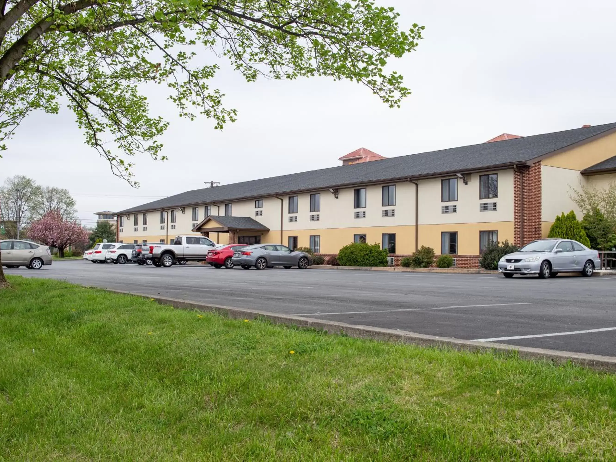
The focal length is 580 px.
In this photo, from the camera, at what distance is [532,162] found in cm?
2880

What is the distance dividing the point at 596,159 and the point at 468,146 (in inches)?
355

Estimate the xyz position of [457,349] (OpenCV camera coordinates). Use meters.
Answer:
(1.43, 1.13, 5.51)

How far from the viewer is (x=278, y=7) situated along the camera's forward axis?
505 inches

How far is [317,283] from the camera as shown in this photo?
715 inches

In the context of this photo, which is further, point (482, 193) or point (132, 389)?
point (482, 193)

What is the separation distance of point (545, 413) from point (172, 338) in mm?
4240

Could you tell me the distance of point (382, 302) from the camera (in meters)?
11.1

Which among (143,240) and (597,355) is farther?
(143,240)

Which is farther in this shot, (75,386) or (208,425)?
(75,386)

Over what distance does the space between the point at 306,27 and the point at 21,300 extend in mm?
7932

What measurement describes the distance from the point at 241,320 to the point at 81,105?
1091 cm

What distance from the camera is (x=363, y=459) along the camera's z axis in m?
3.35

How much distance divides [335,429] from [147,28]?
1215cm

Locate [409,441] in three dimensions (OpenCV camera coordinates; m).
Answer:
(0.61, 1.27, 3.50)

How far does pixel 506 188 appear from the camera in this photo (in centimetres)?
3022

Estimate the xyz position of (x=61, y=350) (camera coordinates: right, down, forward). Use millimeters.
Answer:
(-2739, 1333, 6487)

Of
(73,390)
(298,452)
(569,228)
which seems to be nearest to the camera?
(298,452)

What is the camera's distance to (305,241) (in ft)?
144

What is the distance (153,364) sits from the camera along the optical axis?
224 inches

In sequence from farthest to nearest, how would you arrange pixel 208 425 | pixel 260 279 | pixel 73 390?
pixel 260 279 > pixel 73 390 > pixel 208 425

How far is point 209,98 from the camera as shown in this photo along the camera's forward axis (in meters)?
14.9

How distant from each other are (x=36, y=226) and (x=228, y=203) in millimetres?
39390
